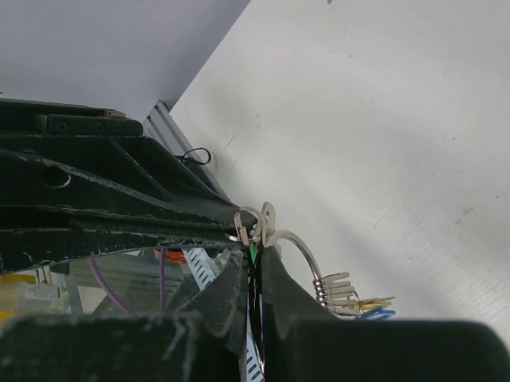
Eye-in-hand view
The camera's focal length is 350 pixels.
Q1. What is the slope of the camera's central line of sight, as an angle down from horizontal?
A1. 47°

